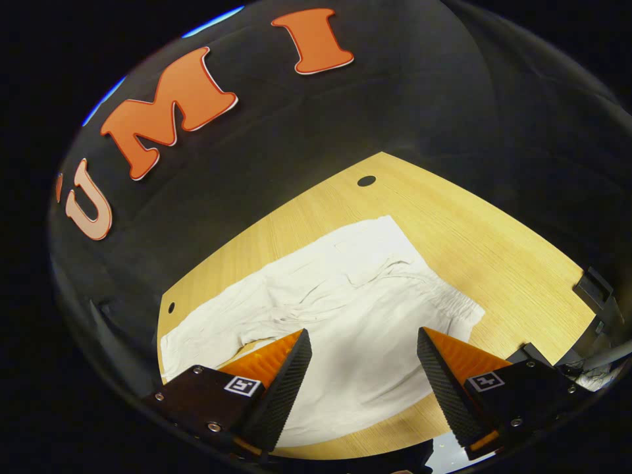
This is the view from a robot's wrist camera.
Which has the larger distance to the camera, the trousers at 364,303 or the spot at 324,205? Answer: The spot at 324,205.
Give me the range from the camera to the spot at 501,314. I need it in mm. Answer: Roughly 182 millimetres.
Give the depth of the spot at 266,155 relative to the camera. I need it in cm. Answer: Roughly 53.4 centimetres.
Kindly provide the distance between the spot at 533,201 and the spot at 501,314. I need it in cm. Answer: Roughly 69.4 centimetres.
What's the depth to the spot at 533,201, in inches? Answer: Roughly 18.3 inches.
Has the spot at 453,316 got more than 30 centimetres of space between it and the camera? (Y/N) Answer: N.
